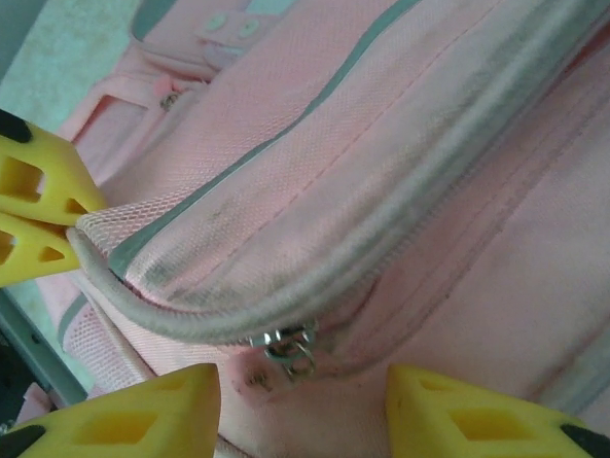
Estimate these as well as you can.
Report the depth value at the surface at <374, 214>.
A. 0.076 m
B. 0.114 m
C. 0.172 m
A
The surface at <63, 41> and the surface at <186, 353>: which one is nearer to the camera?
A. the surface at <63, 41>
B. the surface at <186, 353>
B
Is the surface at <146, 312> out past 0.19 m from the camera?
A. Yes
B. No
B
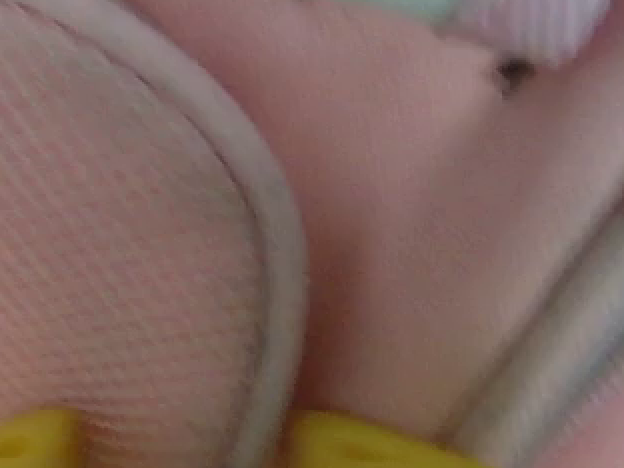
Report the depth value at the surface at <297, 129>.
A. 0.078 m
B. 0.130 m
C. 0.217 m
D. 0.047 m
A
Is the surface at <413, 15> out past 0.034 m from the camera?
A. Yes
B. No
A
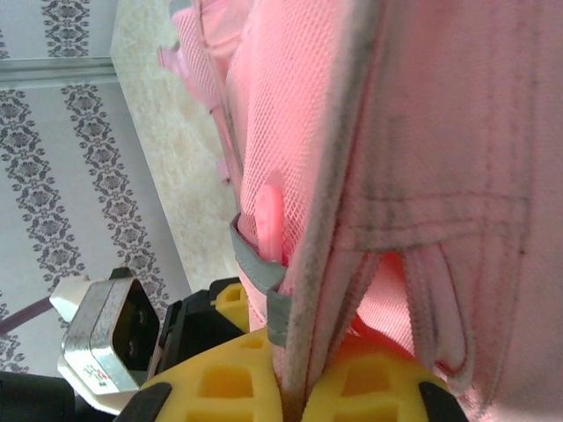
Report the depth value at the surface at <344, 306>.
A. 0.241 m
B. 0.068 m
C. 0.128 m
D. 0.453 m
B
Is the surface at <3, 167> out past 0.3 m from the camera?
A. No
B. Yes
B
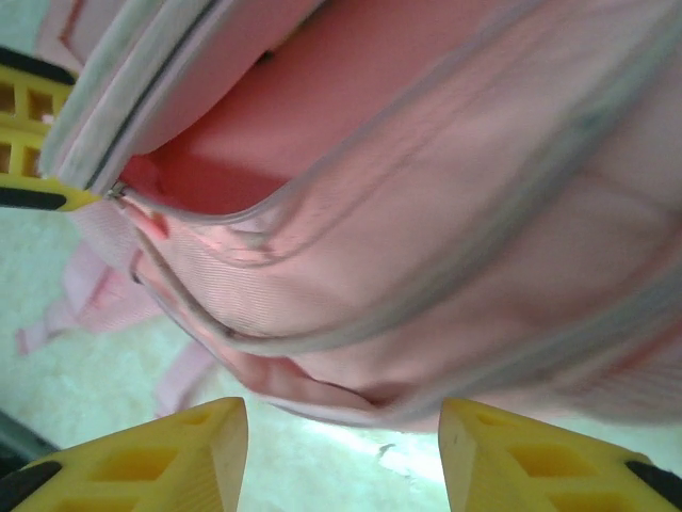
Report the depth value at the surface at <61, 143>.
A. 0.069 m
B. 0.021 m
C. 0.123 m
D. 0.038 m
C
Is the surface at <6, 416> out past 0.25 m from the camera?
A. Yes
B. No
A
